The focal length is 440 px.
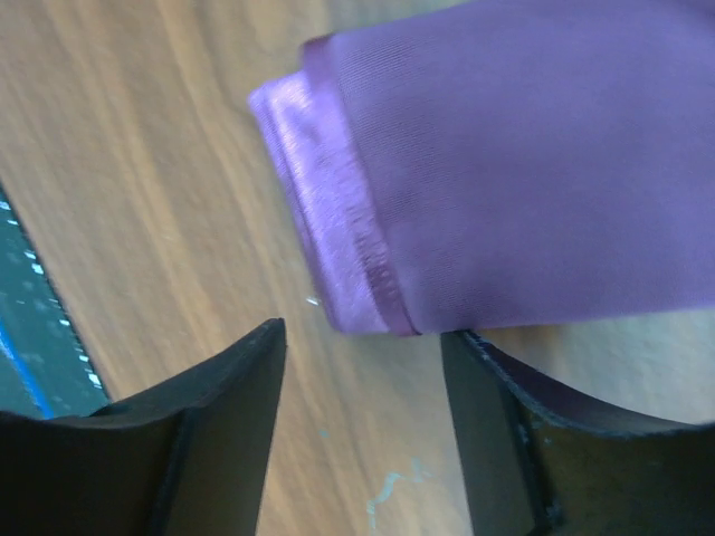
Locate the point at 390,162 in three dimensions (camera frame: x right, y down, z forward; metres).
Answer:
(0.006, -0.030, 0.118)

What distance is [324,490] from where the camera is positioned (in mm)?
209

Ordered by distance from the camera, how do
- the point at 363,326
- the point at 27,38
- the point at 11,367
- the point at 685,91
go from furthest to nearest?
the point at 11,367
the point at 27,38
the point at 363,326
the point at 685,91

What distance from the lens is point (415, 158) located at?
0.116m

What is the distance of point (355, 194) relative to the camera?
0.124m

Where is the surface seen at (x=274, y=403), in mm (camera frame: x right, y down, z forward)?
(-28, 38, 131)

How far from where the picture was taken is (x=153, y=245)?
0.192m

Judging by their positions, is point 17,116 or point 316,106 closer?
point 316,106

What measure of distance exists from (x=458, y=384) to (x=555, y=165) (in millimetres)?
64

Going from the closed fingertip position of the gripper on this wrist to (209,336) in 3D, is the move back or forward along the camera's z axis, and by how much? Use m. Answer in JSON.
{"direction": "forward", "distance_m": 0.051}

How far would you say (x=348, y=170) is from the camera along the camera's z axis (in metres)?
0.122

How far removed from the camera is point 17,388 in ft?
0.915

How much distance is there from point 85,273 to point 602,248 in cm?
22.7

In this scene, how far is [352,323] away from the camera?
145 millimetres

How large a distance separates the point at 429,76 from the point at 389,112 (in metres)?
0.013

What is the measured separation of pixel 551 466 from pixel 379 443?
0.433 feet

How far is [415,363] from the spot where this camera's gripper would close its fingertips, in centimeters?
2.8

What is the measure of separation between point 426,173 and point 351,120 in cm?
2.5

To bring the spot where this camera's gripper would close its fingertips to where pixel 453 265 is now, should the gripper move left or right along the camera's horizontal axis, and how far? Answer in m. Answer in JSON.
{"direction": "right", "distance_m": 0.026}

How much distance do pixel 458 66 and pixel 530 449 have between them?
89mm

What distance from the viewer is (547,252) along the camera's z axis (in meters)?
0.117

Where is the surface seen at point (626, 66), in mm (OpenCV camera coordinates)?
(61, -49, 102)

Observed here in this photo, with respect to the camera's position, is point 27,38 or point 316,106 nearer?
point 316,106

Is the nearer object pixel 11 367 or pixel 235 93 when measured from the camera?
pixel 235 93

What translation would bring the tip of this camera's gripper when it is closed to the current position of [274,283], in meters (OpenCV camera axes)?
(-0.035, -0.015, 0.025)

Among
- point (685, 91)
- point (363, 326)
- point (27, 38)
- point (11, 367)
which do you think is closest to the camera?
point (685, 91)

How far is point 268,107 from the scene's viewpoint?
12.5 cm
